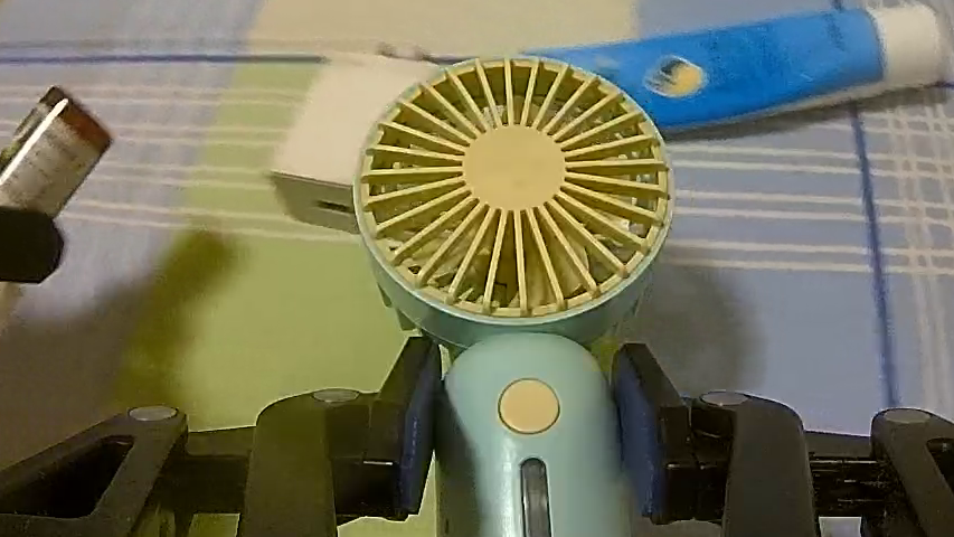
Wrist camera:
true distance the blue tube at column 743, row 71 to the small fan at column 513, row 191 ... 15 cm.
width (the small fan at column 513, row 191) ... 5 cm.
the blue tube at column 743, row 71 compared to the small fan at column 513, row 191, nearer ... The small fan.
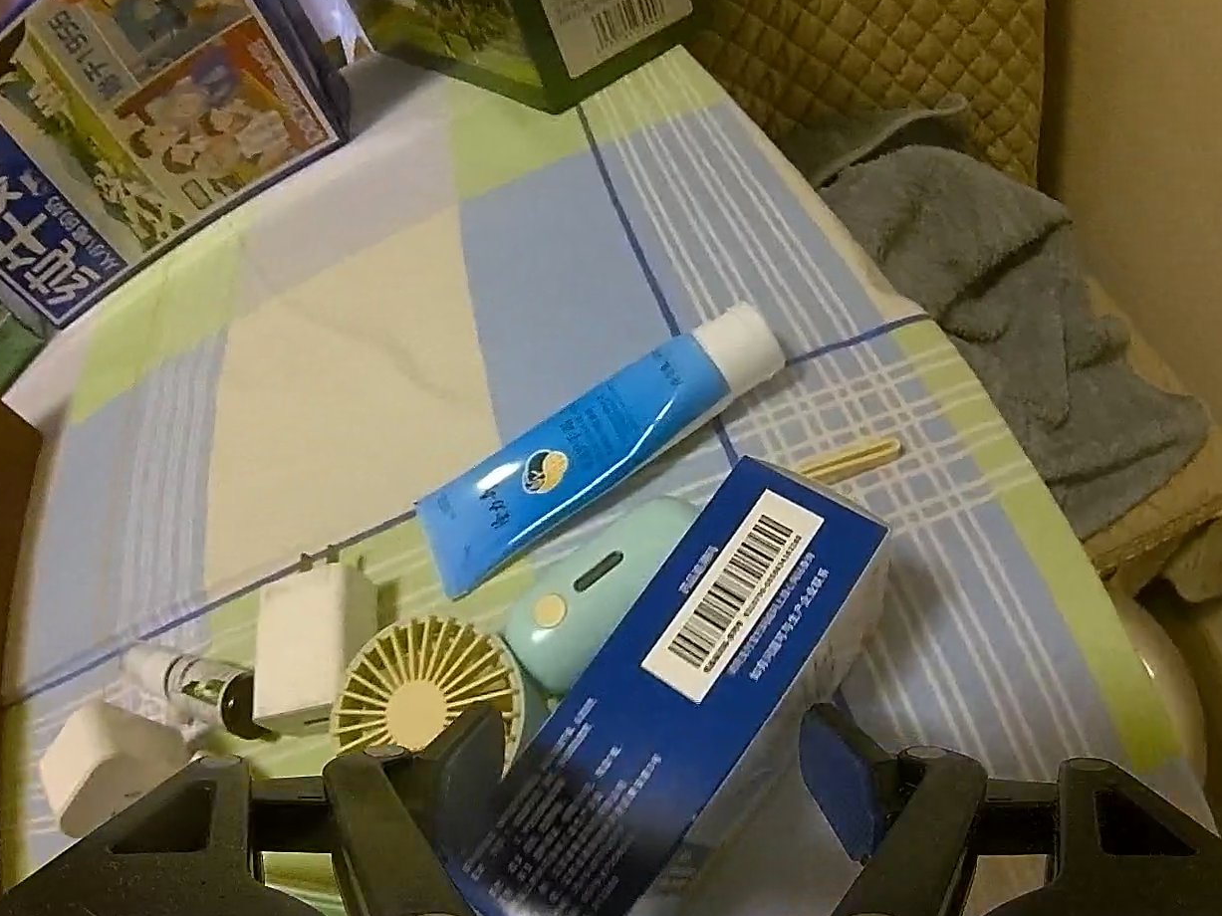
true distance the blue medicine box at column 656, row 756 to the blue tube at column 485, row 518 ... 14 cm.
the blue medicine box at column 656, row 756 compared to the grey towel at column 972, row 243, nearer ... The blue medicine box.
